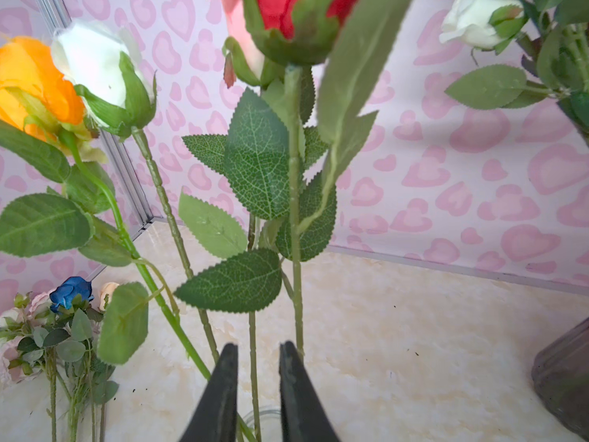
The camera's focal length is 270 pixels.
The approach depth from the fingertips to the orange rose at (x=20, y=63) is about 11.1 centimeters.
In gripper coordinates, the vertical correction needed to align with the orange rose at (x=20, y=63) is 8.8 centimeters up.
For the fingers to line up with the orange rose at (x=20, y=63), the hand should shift 13.4 centimeters to the left.
